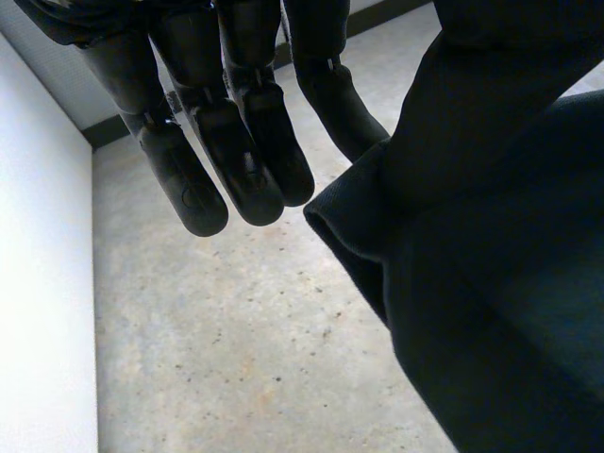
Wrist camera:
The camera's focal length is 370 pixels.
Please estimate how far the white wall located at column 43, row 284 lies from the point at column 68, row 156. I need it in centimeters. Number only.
55.4

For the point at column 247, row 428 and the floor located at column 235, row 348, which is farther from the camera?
floor located at column 235, row 348

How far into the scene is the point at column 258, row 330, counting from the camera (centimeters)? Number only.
65.1

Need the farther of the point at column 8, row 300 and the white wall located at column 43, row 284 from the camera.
white wall located at column 43, row 284

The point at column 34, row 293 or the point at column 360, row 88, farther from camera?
point at column 360, row 88

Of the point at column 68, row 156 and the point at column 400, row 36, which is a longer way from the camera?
point at column 400, row 36

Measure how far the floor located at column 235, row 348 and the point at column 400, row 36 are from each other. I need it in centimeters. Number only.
119.2

